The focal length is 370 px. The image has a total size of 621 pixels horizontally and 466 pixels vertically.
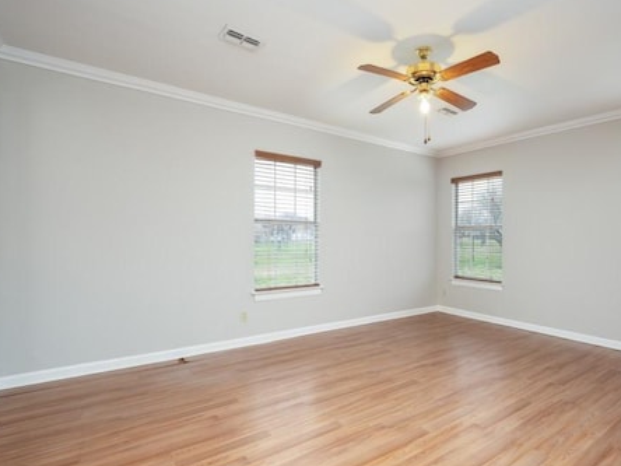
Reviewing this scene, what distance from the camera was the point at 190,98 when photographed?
413 centimetres

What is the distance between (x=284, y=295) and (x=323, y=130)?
7.31 feet

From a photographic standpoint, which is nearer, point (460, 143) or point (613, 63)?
point (613, 63)

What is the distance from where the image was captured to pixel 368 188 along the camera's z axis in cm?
543

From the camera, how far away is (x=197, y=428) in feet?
8.51

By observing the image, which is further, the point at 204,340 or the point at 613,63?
the point at 204,340

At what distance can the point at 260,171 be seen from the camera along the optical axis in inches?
182

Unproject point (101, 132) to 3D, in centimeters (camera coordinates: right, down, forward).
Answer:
(-189, -93, 377)

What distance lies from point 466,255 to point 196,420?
4574 mm

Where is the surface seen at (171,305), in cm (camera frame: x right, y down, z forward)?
(-138, 75, 404)

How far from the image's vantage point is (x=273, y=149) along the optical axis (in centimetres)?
465

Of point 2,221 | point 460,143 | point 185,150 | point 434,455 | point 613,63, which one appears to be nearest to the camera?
point 434,455

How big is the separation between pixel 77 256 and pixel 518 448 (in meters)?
3.82

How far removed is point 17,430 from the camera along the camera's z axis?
271 cm

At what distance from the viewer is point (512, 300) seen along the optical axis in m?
4.93

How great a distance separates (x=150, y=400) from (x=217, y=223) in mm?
1872

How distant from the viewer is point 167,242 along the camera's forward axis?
4.03 metres

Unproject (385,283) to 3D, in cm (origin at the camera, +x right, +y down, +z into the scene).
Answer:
(118, 77, 558)

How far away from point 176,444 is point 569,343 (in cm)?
428

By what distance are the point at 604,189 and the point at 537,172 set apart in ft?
2.81

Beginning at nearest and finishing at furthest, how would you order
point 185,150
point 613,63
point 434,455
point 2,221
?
point 434,455, point 613,63, point 2,221, point 185,150

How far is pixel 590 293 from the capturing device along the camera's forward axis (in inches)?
161

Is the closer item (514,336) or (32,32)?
(32,32)
